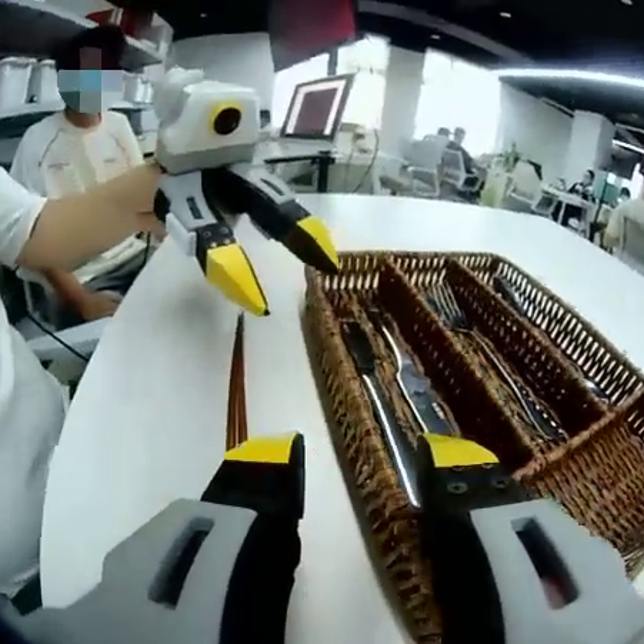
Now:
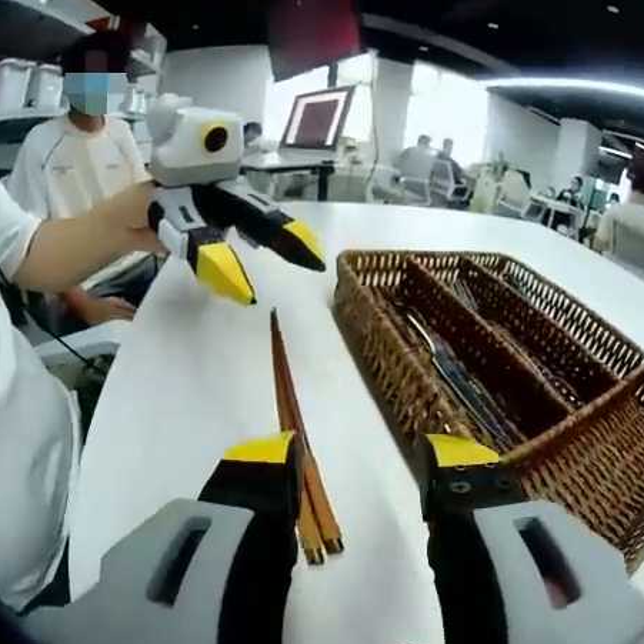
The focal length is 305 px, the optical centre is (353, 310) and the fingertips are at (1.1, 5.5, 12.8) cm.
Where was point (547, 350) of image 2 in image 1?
[532, 367]
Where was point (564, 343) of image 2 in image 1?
[551, 361]
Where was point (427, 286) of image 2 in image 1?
[403, 291]
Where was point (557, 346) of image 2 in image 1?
[543, 363]
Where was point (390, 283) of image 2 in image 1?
[367, 286]
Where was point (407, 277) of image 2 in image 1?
[385, 280]
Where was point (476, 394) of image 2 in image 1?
[438, 419]
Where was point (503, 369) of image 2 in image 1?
[471, 390]
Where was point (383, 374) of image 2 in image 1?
[335, 391]
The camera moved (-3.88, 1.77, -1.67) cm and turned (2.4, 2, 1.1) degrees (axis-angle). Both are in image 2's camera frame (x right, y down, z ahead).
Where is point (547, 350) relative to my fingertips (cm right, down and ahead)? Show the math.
In image 1: (532, 367)
Lens distortion: too large to triangulate
Estimated depth ≈ 24.5 cm
Right of the camera ≈ 18.4 cm
Down from the camera ≈ 3.8 cm
From the fingertips = (right, down, depth) − fingertips = (18.4, 3.8, 24.5) − (1.1, 5.5, 12.8) = (17.3, -1.7, 11.7) cm
Between the fingers? no
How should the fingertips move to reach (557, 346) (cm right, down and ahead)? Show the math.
In image 1: (543, 363)
Lens distortion: too large to triangulate
Estimated depth ≈ 23.4 cm
Right of the camera ≈ 18.8 cm
Down from the camera ≈ 3.3 cm
From the fingertips = (right, down, depth) − fingertips = (18.8, 3.3, 23.4) − (1.1, 5.5, 12.8) = (17.7, -2.2, 10.6) cm
Between the fingers? no
